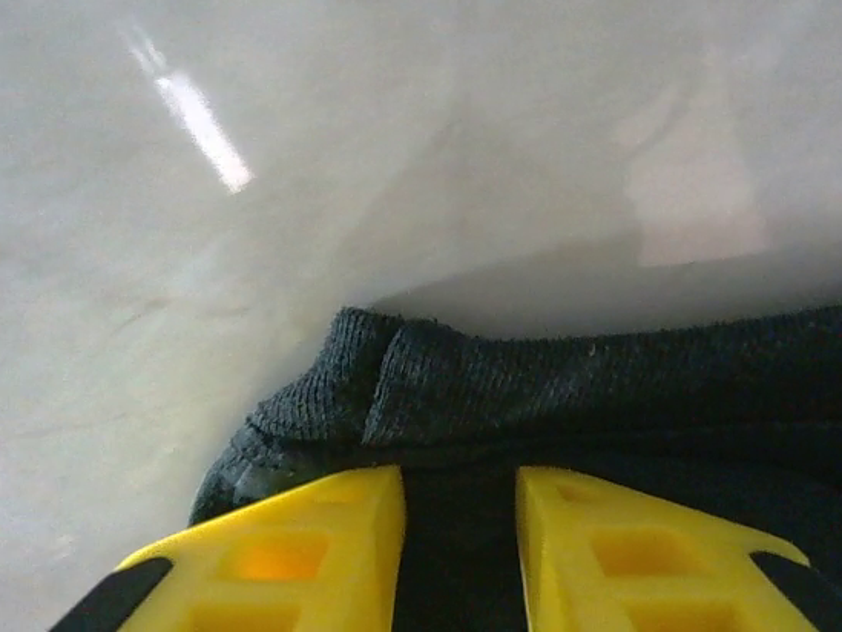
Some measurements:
> Based on the hand-eye camera, up or down to aim at the bunched hem located at 615,373?
The gripper should go up.
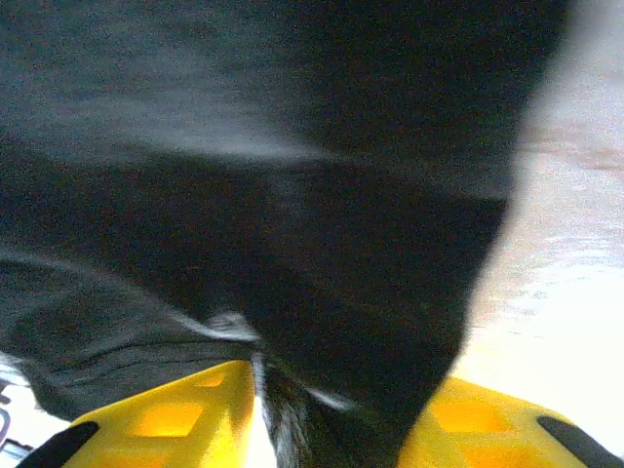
> Based on the hand-eye camera, up or down to aim at the black t-shirt located at 321,292?
The gripper should go up.
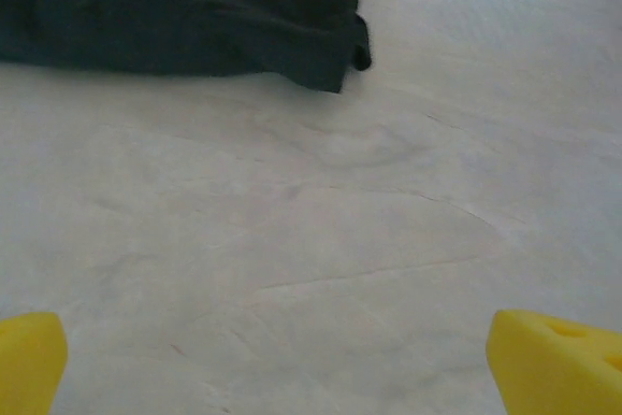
> Based on the hand-eye camera, up or down to aim at the folded black t-shirt located at 161,3?
The gripper should go up.
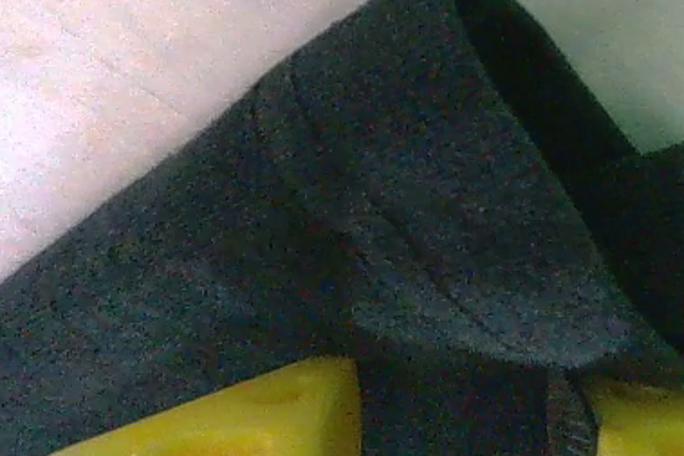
> Based on the hand-eye camera, up or down to aim at the t-shirt located at 419,213?
The gripper should go up.
